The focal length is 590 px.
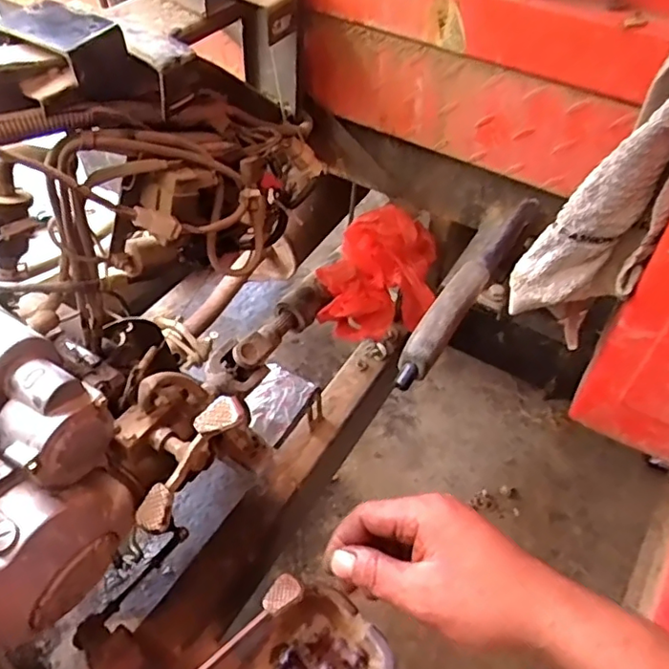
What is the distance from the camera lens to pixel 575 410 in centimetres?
55.5

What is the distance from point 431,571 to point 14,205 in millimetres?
413

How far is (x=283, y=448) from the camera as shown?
2.252 ft

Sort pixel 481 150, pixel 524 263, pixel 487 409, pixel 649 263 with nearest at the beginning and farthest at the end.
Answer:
pixel 649 263 → pixel 524 263 → pixel 481 150 → pixel 487 409

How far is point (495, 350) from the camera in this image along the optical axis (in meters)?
0.86

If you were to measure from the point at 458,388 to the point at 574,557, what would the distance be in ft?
1.21

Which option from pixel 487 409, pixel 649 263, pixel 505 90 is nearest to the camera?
pixel 649 263

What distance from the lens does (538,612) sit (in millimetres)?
323

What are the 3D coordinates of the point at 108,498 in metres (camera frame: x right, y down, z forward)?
(-0.189, 0.137, 0.491)

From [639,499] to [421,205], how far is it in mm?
639

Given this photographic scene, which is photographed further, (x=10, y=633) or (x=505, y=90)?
(x=505, y=90)

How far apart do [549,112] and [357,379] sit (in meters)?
0.37

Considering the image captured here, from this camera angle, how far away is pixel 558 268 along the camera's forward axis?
0.43 m

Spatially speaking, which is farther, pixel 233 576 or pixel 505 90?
pixel 233 576

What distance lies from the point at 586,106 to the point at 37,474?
0.54 metres

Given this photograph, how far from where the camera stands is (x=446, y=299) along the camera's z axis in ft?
1.51

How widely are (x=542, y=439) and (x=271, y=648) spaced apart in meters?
0.63

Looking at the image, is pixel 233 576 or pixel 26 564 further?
pixel 233 576

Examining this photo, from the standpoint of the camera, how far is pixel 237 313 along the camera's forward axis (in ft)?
4.16

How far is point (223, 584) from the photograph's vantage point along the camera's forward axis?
2.018ft

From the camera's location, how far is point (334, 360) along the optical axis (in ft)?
3.91

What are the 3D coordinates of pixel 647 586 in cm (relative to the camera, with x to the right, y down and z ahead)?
(29.4, 23.7, 55.2)

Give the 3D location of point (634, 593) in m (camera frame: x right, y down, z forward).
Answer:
(0.283, 0.244, 0.555)
